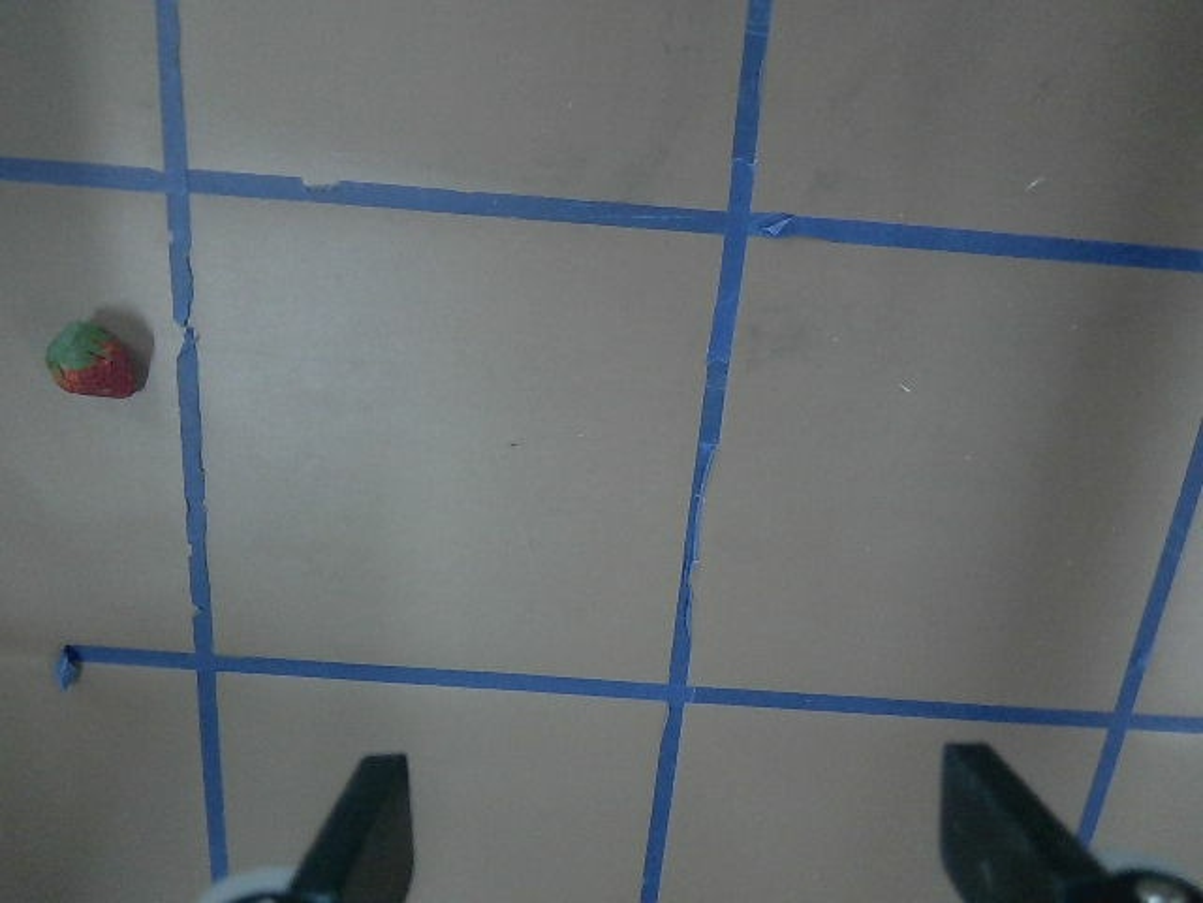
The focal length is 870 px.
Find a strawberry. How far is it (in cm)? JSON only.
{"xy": [89, 362], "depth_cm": 36.9}
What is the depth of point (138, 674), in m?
0.446
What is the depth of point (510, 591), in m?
0.434
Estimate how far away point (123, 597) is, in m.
0.433
